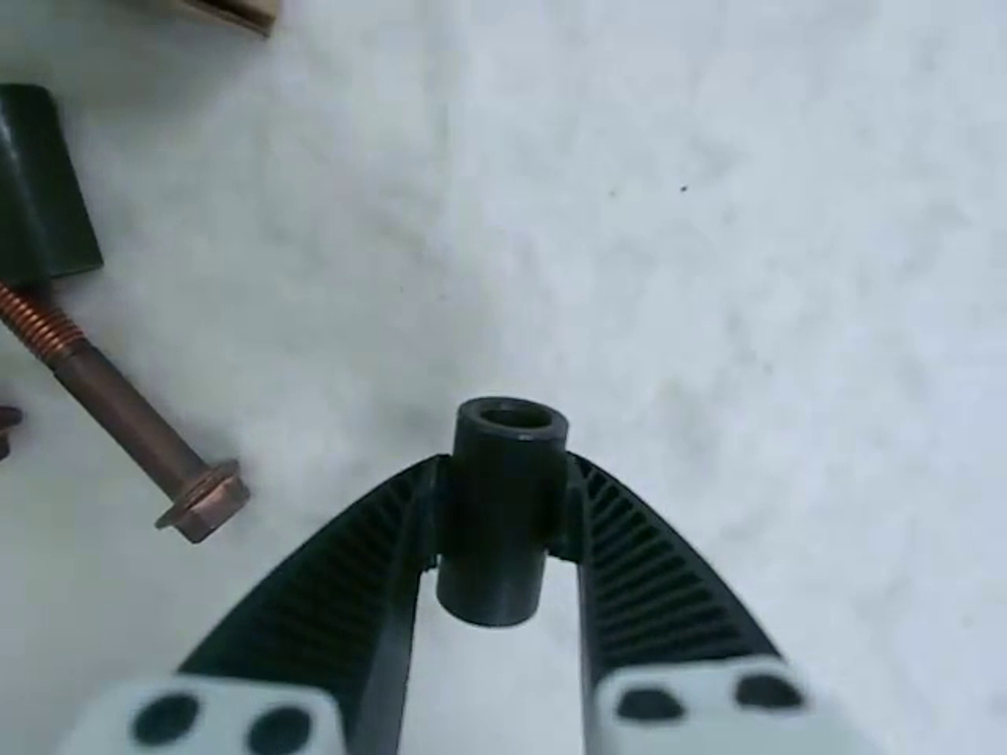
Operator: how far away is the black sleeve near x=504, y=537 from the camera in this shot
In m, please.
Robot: roughly 0.117 m
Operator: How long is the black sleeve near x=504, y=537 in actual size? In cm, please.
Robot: roughly 3.9 cm
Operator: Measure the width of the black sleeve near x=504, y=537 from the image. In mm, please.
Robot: roughly 20 mm
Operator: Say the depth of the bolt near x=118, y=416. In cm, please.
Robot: roughly 13.9 cm
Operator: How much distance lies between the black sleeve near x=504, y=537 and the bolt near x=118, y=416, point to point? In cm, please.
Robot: roughly 8.1 cm
